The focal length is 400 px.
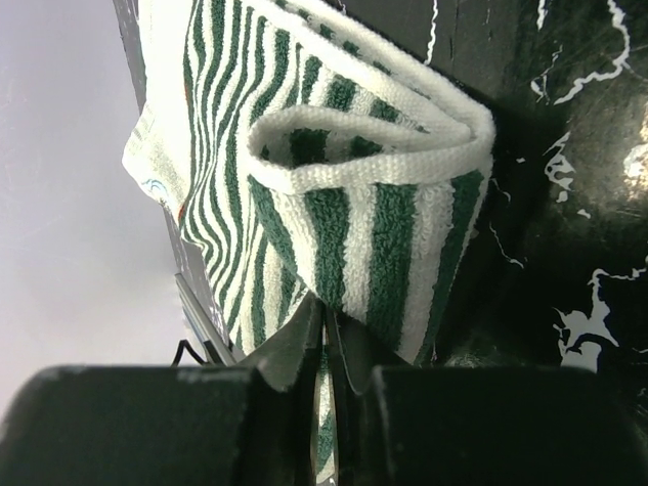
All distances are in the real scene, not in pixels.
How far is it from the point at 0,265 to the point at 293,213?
67.5 centimetres

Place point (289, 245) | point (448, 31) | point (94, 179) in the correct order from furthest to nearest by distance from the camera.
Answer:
point (94, 179) > point (289, 245) > point (448, 31)

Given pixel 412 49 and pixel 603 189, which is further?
pixel 412 49

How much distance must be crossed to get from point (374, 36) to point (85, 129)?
60.5cm

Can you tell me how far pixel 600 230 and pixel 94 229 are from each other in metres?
0.701

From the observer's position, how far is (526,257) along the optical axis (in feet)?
0.309

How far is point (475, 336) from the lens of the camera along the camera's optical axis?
11.6 cm

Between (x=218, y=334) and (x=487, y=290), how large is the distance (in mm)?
476

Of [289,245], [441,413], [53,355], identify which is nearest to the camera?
[441,413]

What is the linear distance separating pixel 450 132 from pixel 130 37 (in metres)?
0.524

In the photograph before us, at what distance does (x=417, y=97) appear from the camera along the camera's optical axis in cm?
10.4

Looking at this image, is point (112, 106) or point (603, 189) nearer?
point (603, 189)

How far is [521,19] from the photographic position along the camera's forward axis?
0.081 metres

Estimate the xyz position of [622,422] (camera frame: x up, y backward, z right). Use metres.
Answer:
(-0.014, -0.031, 0.024)

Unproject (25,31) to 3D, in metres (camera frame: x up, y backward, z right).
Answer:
(0.275, -0.523, -0.388)

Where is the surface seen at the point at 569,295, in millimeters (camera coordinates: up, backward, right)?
(-12, -87, 54)

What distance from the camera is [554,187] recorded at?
8.4 centimetres

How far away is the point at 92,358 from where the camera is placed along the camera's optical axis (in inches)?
27.74

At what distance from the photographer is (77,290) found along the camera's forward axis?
2.150 feet

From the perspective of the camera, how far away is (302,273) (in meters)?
0.120

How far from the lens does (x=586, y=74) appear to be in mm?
73

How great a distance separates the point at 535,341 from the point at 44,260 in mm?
710
